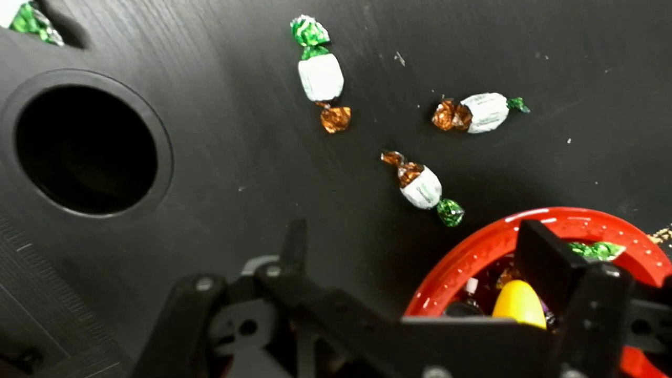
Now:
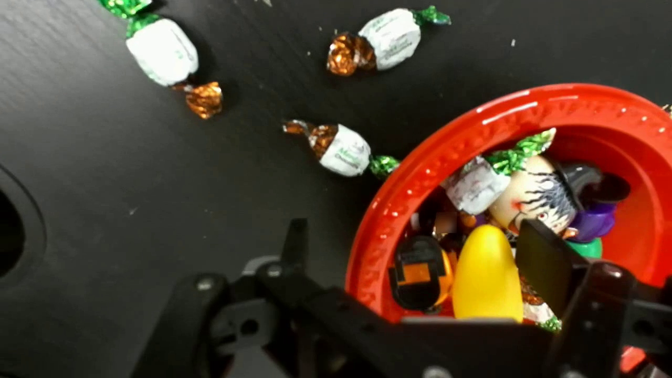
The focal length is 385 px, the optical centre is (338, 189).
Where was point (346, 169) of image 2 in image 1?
[421, 201]
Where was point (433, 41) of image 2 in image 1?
[513, 123]
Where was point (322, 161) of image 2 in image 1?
[405, 190]
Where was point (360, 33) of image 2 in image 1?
[462, 102]
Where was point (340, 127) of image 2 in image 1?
[425, 167]
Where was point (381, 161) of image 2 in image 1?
[447, 203]
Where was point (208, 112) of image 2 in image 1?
[334, 128]
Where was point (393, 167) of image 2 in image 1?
[456, 211]
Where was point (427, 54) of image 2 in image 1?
[505, 132]
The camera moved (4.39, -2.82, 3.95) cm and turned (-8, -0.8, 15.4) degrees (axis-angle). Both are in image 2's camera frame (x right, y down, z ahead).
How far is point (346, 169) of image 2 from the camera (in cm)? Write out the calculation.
In image 1: (421, 201)
Lens distortion: small
Corrected for the turn = (421, 201) rotated by (8, 0.8, -15.4) degrees = (420, 124)
Parallax in x = 420 - 346 = 74 px
Pixels from centre = 420 - 338 = 82 px
Depth = (focal length * move right - pixels from centre * move ahead) / parallax = (385 * 4.39 - 82 * 3.95) / 74 = (1690.15 - 323.9) / 74 = 1366.25 / 74 = 18.5 cm
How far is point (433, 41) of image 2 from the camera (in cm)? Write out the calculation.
In image 1: (513, 123)
Lens distortion: small
Corrected for the turn = (513, 123) rotated by (8, 0.8, -15.4) degrees = (495, 18)
Parallax in x = 495 - 433 = 62 px
Pixels from centre = 495 - 338 = 157 px
Depth = (focal length * move right - pixels from centre * move ahead) / parallax = (385 * 4.39 - 157 * 3.95) / 62 = (1690.15 - 620.15) / 62 = 1070 / 62 = 17.3 cm
